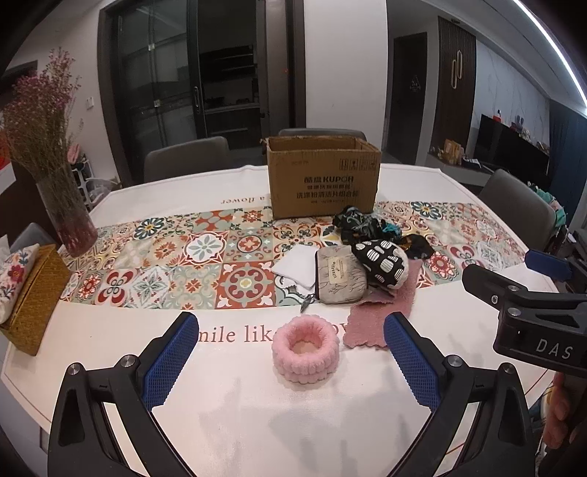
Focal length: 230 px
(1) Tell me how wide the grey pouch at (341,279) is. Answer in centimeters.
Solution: To fit around the grey pouch at (341,279), the fingers should spread 7.6 centimeters.
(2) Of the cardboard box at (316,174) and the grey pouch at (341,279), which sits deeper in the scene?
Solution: Ranking the cardboard box at (316,174) and the grey pouch at (341,279) by depth, the farther comes out as the cardboard box.
